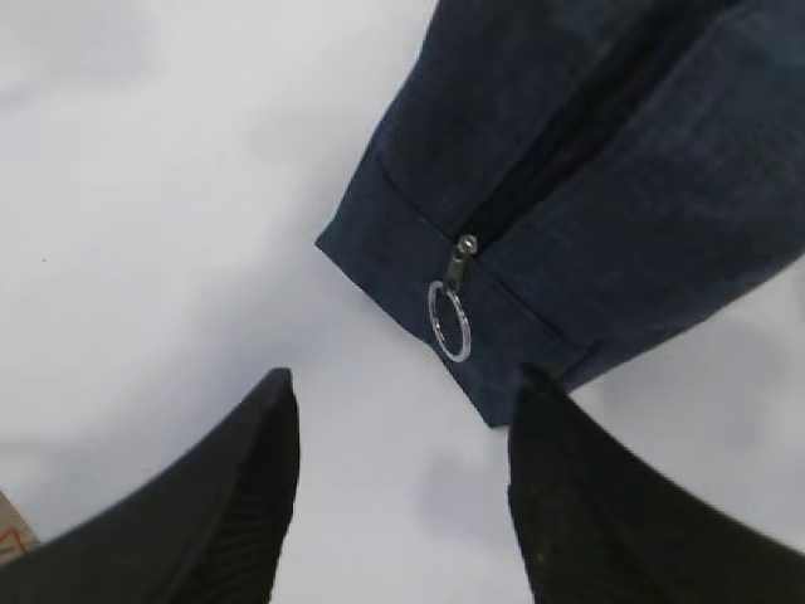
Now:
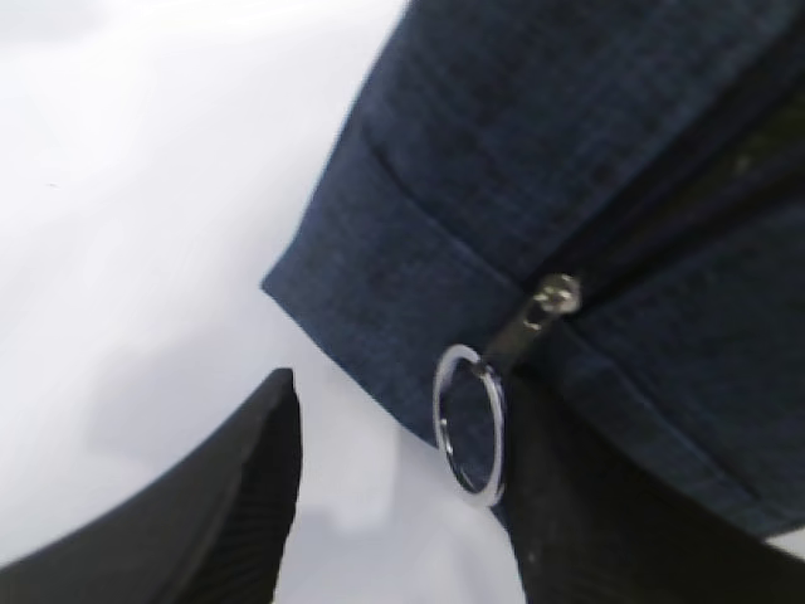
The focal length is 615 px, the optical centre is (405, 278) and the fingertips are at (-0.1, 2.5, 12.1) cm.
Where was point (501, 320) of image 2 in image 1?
[445, 259]
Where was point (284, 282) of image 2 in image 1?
[330, 240]
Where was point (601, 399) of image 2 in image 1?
[493, 298]
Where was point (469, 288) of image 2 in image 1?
[428, 241]
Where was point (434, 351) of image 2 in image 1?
[418, 279]
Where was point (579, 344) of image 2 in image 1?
[479, 269]
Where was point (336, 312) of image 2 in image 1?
[363, 256]
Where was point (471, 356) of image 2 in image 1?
[440, 285]
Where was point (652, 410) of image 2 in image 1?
[515, 301]
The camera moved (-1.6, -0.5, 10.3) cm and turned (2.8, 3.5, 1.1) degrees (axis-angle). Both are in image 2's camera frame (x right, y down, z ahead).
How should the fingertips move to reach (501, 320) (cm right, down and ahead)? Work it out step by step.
Match in image 1: (445, 259)
Lens distortion: small
Corrected for the turn = (445, 259) rotated by (-2.8, -3.5, -1.1) degrees = (407, 289)
Disparity in x = 407 − 501 = -94 px
Pixels from centre = 407 − 405 = 2 px
Depth = (focal length × move right − pixels from centre × move ahead) ÷ disparity = (615 × (-1.6) − 2 × 10.3) ÷ (-94) = (-984 − 20.6) ÷ (-94) = -1004.6 ÷ (-94) = 10.7 cm
Right of the camera = (x − centre x) × depth ÷ focal length = (501 − 405) × 10.7 ÷ 615 = 1.7 cm
Down from the camera = (y − centre y) × depth ÷ focal length = (320 − 278) × 10.7 ÷ 615 = 0.7 cm
Offset = (right, down, depth) − fingertips = (1.7, 0.7, 10.7) − (-0.1, 2.5, 12.1) = (1.8, -1.8, -1.4) cm
Is that point where the fingertips would close? no
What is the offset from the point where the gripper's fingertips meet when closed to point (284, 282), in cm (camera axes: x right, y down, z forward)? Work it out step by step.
Match in image 1: (330, 240)
Lens distortion: small, but the shift is too small to rely on once the turn is undone
Depth by eye ≈ 16.0 cm
Right of the camera = (x − centre x) × depth ÷ focal length = (284 − 405) × 16.0 ÷ 615 = -3.1 cm
Down from the camera = (y − centre y) × depth ÷ focal length = (282 − 278) × 16.0 ÷ 615 = 0.1 cm
Offset = (right, down, depth) − fingertips = (-3.1, 0.1, 16.0) − (-0.1, 2.5, 12.1) = (-3.0, -2.4, 3.9) cm
Is that point where the fingertips would close? no
